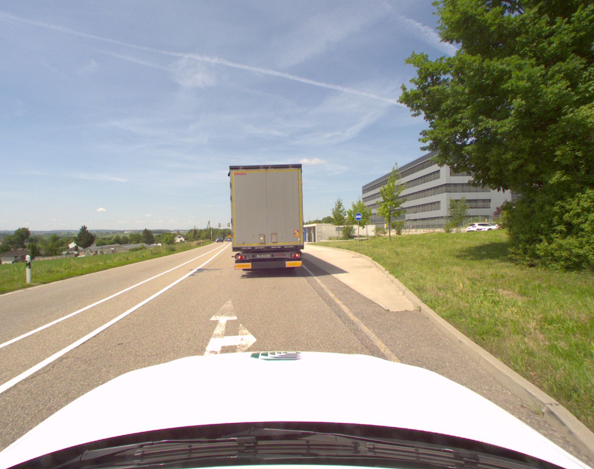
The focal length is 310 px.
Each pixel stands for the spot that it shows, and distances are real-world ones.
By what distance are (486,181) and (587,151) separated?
3.15 metres

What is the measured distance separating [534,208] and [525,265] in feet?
5.38

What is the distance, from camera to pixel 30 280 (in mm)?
10635

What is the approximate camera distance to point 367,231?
66.0m

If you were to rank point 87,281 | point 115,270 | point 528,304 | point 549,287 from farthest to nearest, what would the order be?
point 115,270, point 87,281, point 549,287, point 528,304

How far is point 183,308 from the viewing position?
6.36 metres

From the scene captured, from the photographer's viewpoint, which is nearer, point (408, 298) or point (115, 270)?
point (408, 298)

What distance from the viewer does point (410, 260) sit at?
1298 centimetres

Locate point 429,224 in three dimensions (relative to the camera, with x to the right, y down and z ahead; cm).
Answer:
(3358, -253, 8256)

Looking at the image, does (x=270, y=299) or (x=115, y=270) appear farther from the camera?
(x=115, y=270)

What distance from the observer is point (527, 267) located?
364 inches

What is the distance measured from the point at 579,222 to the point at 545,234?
1.01m

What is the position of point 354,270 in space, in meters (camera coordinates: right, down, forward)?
(2.27, 1.46, 12.64)

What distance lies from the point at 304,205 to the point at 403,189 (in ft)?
58.2

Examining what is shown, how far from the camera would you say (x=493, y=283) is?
7611 mm

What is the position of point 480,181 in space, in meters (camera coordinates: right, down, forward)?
(6.59, -1.92, 11.78)

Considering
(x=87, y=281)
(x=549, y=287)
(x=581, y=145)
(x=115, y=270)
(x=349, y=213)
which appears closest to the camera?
(x=549, y=287)

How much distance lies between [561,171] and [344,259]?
10.8m

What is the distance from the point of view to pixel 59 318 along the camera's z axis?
5658 mm

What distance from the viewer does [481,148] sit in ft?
33.0

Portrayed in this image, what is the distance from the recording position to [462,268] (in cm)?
1010

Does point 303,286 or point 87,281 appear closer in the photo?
point 303,286

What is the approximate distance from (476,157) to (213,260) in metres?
14.8
